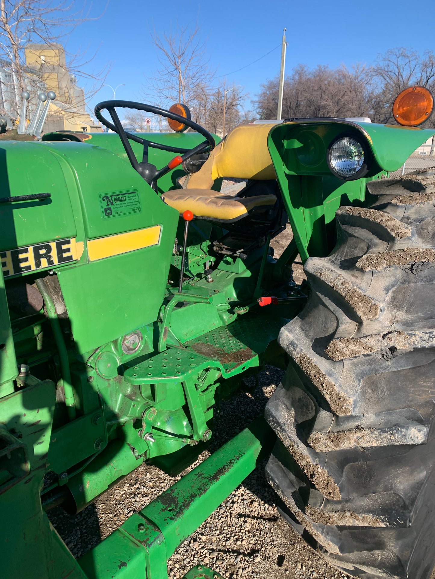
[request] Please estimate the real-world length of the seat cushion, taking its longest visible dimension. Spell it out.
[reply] forty-six centimetres
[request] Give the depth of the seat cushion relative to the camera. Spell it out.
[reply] two hundred nineteen centimetres
